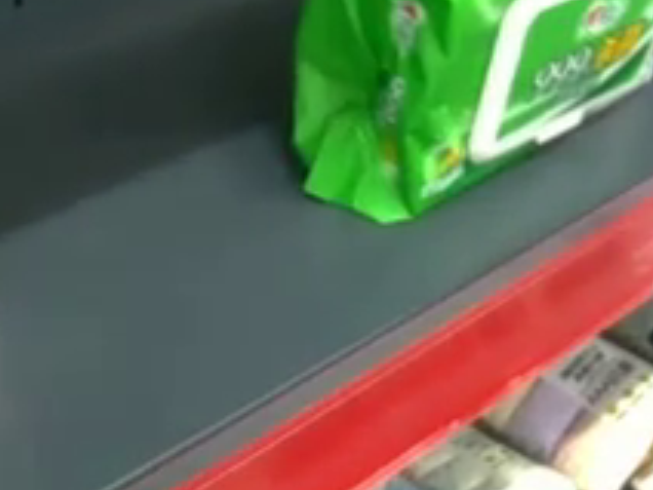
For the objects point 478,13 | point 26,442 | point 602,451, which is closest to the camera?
point 26,442

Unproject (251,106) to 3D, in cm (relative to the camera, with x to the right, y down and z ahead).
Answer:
(-3.7, -6.4, 48.4)

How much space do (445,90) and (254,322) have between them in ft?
0.355

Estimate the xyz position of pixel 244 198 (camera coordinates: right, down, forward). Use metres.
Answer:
(-0.034, -0.018, 0.419)

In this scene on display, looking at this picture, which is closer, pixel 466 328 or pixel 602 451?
pixel 466 328

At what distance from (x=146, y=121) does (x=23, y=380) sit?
179mm

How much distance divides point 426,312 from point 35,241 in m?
0.156

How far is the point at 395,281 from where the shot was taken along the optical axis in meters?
0.375

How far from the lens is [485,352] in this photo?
37.9 cm

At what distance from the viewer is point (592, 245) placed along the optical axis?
412 mm

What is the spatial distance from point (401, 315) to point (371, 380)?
29 mm

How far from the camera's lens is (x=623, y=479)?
2.646ft

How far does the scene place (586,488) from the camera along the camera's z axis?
2.630ft

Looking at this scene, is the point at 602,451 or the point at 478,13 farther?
the point at 602,451

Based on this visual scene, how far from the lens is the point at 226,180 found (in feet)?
1.411

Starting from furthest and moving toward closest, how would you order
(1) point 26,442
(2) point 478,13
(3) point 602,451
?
(3) point 602,451
(2) point 478,13
(1) point 26,442

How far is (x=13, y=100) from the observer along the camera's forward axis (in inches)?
19.23

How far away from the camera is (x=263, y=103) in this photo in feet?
1.599

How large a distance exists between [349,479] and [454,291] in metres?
0.080

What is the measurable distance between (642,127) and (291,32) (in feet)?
0.620

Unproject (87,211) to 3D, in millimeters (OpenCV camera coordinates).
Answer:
(-98, -13, 408)

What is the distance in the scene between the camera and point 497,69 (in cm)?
38.2
